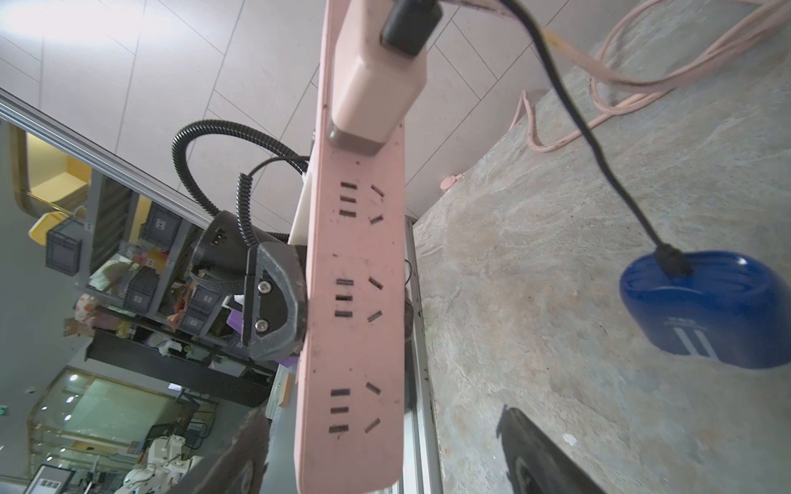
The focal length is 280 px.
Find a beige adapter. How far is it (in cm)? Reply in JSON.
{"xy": [377, 78], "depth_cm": 9.5}
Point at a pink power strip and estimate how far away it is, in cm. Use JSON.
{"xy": [350, 402], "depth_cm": 11.0}
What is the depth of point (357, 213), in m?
0.12
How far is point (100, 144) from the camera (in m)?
0.56
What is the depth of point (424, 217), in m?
0.56
